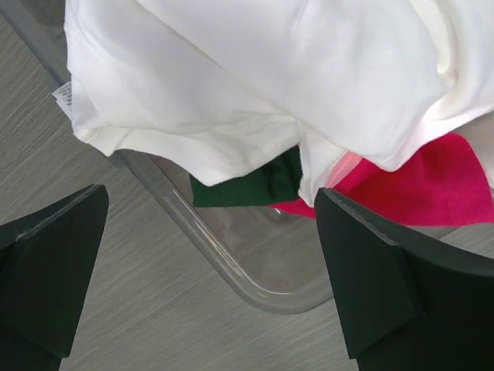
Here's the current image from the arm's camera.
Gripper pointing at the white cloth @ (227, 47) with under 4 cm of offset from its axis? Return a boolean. True
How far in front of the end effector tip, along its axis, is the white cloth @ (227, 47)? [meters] 0.08
